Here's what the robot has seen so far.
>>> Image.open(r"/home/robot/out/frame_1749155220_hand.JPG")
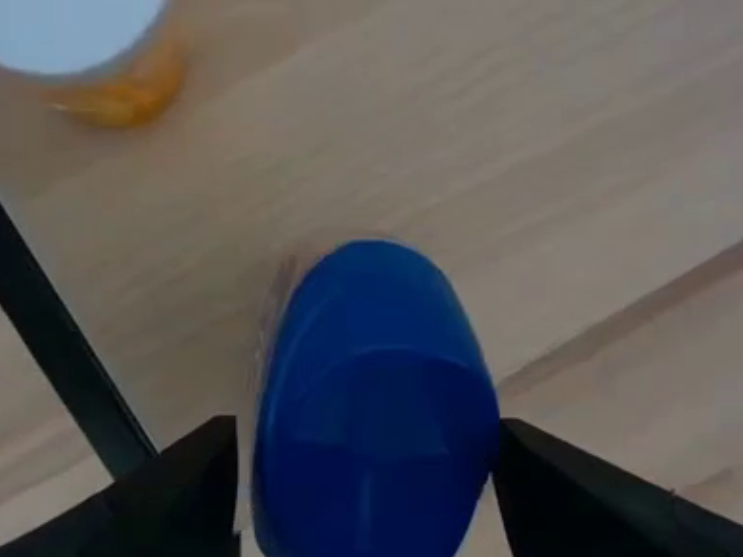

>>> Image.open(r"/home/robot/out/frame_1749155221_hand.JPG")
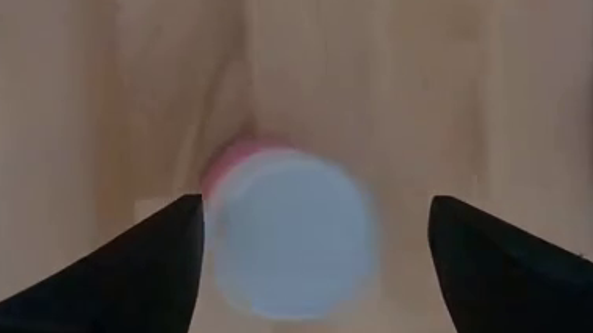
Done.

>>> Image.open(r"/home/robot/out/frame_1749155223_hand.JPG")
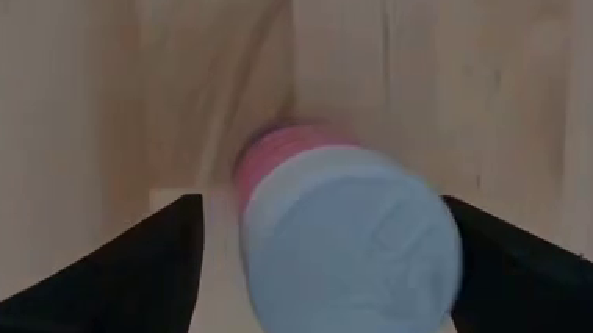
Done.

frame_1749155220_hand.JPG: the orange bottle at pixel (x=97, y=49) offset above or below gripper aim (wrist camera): 7 centimeters up
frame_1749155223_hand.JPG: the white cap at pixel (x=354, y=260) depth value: 8 centimeters
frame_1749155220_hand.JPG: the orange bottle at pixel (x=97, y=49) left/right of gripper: left
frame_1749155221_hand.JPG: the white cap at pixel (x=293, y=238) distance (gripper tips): 1 centimeter
